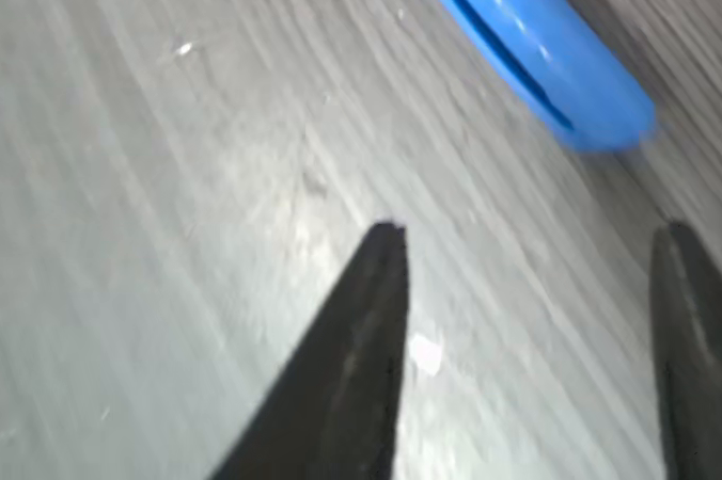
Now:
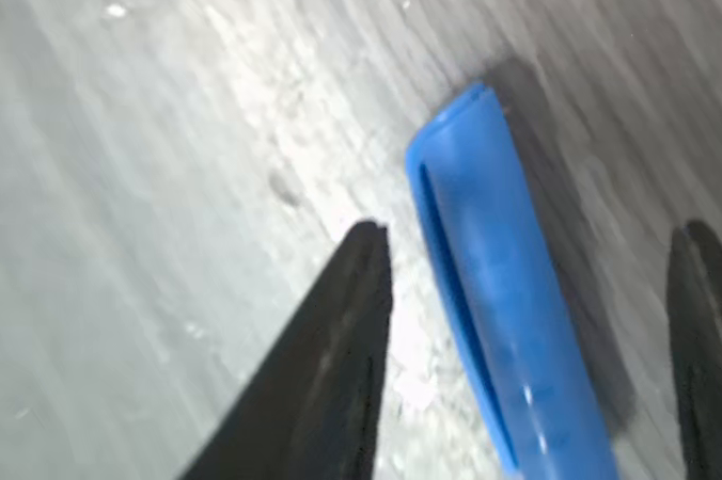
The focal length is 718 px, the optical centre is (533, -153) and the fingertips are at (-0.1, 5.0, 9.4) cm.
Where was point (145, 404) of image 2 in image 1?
[205, 389]
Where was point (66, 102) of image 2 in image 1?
[147, 128]
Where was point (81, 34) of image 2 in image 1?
[160, 71]
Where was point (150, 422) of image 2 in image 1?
[209, 407]
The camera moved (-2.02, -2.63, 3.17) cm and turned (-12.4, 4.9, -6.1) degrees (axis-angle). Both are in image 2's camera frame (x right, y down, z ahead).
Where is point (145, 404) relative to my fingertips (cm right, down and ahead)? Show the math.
In image 1: (205, 389)
Lens distortion: small
With the camera's turn undone = (205, 389) rotated by (12.4, -4.9, 6.1) degrees = (129, 158)
Shift in y = 158 - 404 = -246 px
Pixels from centre = 158 - (-153) = 311 px
Depth = (focal length * move down - pixels from centre * move ahead) / shift = (718 * (-2.63) - 311 * 3.17) / (-246) = (-1888.34 - 985.87) / (-246) = -2874.21 / (-246) = 11.7 cm
Right of the camera ≈ -6.3 cm
Down from the camera ≈ 8.5 cm
Offset = (right, down, depth) - fingertips = (-6.3, 8.5, 11.7) - (-0.1, 5.0, 9.4) = (-6.2, 3.5, 2.3) cm
Between the fingers? no
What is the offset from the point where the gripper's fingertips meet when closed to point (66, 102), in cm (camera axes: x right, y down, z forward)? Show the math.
In image 1: (147, 128)
Lens distortion: small
With the camera's turn undone = (147, 128) rotated by (12.4, -4.9, 6.1) degrees = (67, -74)
Shift in y = -74 - 102 = -176 px
Pixels from centre = -74 - (-153) = 79 px
Depth = (focal length * move down - pixels from centre * move ahead) / shift = (718 * (-2.63) - 79 * 3.17) / (-176) = (-1888.34 - 250.43) / (-176) = -2138.77 / (-176) = 12.2 cm
Right of the camera ≈ -7.9 cm
Down from the camera ≈ 4.1 cm
Offset = (right, down, depth) - fingertips = (-7.9, 4.1, 12.2) - (-0.1, 5.0, 9.4) = (-7.8, -0.9, 2.8) cm
Between the fingers? no
